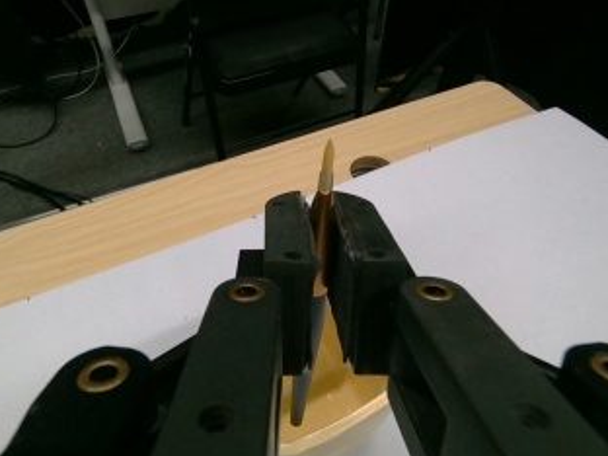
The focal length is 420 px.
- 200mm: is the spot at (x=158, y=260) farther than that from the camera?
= Yes.
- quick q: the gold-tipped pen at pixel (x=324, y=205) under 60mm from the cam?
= No.
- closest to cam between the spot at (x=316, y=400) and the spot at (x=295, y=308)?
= spot at (x=295, y=308)
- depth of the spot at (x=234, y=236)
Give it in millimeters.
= 377
